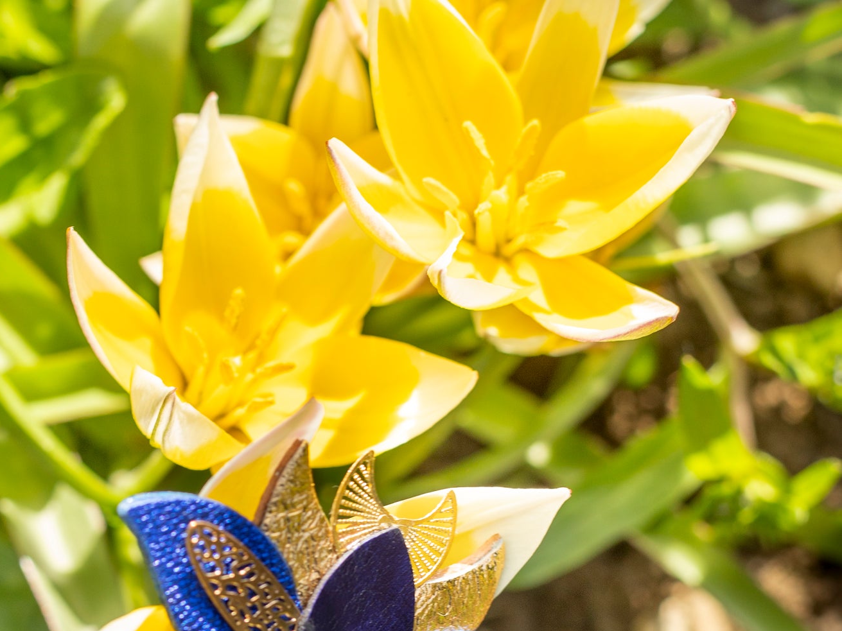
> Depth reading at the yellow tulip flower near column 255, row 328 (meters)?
0.192 meters
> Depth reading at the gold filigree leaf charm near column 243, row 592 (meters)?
0.152 meters
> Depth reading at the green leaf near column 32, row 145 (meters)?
0.226 meters
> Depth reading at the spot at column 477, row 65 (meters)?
0.187 meters
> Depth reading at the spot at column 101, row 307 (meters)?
0.173 meters
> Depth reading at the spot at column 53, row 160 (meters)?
0.225 meters
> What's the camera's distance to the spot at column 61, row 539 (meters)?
0.210 meters
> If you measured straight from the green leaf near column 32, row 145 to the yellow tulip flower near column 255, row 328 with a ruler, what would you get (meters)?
0.061 meters
